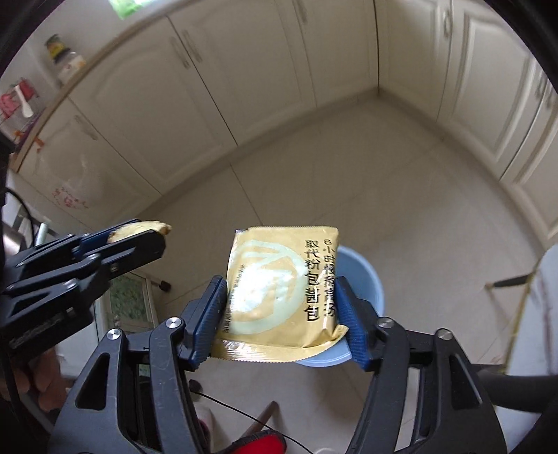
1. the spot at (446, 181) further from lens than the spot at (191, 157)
no
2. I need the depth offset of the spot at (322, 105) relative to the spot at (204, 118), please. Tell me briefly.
20.0 cm, approximately.
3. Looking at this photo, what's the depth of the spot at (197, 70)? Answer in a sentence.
The spot at (197, 70) sits about 60.2 cm away.
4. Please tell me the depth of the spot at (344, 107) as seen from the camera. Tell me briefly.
Roughly 104.1 cm from the viewpoint.
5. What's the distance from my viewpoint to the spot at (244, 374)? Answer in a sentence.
That's 57.8 cm.
